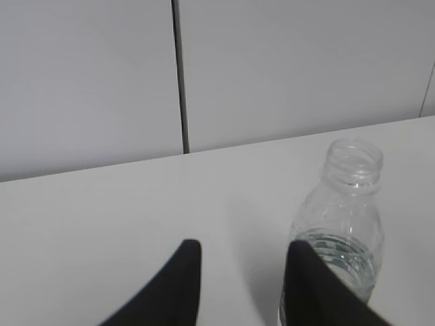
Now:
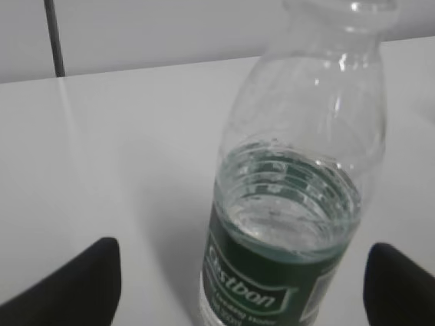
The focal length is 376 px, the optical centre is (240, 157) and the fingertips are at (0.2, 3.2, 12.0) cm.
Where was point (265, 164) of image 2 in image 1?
[321, 242]
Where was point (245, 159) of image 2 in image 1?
[307, 238]
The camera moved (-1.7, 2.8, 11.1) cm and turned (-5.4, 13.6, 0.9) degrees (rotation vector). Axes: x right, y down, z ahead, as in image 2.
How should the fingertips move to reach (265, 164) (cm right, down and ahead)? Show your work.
Same point in image 1: (321, 242)
Lens distortion: small
Without the rotation = (321, 242) rotated by (5.4, -13.6, -0.9) degrees = (231, 203)
Disparity in y = 203 - 164 = 39 px
Pixels from centre = 203 - 157 = 46 px
Depth = (focal length * move down - pixels from centre * move ahead) / disparity = (376 * 2.8 - 46 * 11.1) / 39 = (1052.8 - 510.6) / 39 = 542.2 / 39 = 13.9 cm
Right of the camera = (x - centre x) * depth / focal length = (265 - 240) * 13.9 / 376 = 0.9 cm
Down from the camera = (y - centre y) * depth / focal length = (164 - 157) * 13.9 / 376 = 0.3 cm
Offset = (right, down, depth) - fingertips = (0.9, 0.3, 13.9) - (0.2, 3.2, 12.0) = (0.7, -2.9, 1.9) cm
If I closed now, would that point be between the fingertips? no
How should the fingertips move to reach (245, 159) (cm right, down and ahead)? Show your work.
Same point in image 1: (307, 238)
Lens distortion: small
Without the rotation = (307, 238) rotated by (5.4, -13.6, -0.9) degrees = (218, 200)
Disparity in y = 200 - 159 = 41 px
Pixels from centre = 200 - 157 = 43 px
Depth = (focal length * move down - pixels from centre * move ahead) / disparity = (376 * 2.8 - 43 * 11.1) / 41 = (1052.8 - 477.3) / 41 = 575.5 / 41 = 14.0 cm
Right of the camera = (x - centre x) * depth / focal length = (245 - 240) * 14.0 / 376 = 0.2 cm
Down from the camera = (y - centre y) * depth / focal length = (159 - 157) * 14.0 / 376 = 0.1 cm
Offset = (right, down, depth) - fingertips = (0.2, 0.1, 14.0) - (0.2, 3.2, 12.0) = (0.0, -3.1, 2.0) cm
If I closed now, would that point be between the fingertips? no
